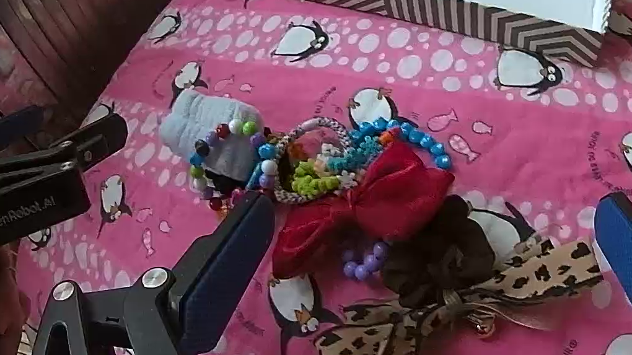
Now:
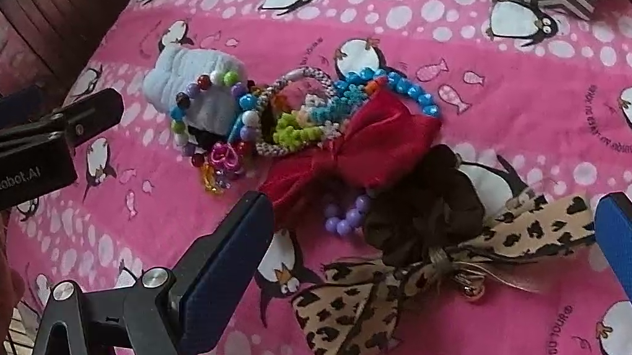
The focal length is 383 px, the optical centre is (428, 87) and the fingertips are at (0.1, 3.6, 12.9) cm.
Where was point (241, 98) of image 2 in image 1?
[260, 147]
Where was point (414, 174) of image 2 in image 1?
[428, 224]
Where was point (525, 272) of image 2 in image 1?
[533, 312]
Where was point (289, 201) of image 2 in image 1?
[309, 248]
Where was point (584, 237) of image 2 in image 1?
[588, 279]
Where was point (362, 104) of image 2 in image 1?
[377, 155]
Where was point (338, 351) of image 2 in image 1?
out of view
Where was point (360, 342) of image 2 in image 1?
out of view
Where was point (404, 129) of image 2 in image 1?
[418, 181]
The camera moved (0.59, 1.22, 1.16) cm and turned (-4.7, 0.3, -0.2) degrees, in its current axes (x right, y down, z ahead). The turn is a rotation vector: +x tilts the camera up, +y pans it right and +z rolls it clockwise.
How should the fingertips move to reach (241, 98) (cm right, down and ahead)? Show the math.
In image 1: (260, 147)
Lens distortion: too large to triangulate
Estimated depth ≈ 19.9 cm
Right of the camera ≈ -10.7 cm
Down from the camera ≈ 0.6 cm
Offset = (right, down, depth) - fingertips = (-10.7, 0.6, 19.9) - (0.1, 3.6, 12.9) = (-10.8, -3.0, 7.0) cm
If I closed now, would that point be between the fingertips? no
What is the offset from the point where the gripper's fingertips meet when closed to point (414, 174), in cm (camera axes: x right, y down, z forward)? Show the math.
In image 1: (428, 224)
Lens distortion: too large to triangulate
Estimated depth ≈ 17.4 cm
Right of the camera = (x - centre x) * depth / focal length = (414 - 428) * 17.4 / 383 = -0.6 cm
Down from the camera = (y - centre y) * depth / focal length = (174 - 87) * 17.4 / 383 = 4.0 cm
Offset = (right, down, depth) - fingertips = (-0.6, 4.0, 17.4) - (0.1, 3.6, 12.9) = (-0.7, 0.4, 4.5) cm
If I closed now, would that point be between the fingertips? no
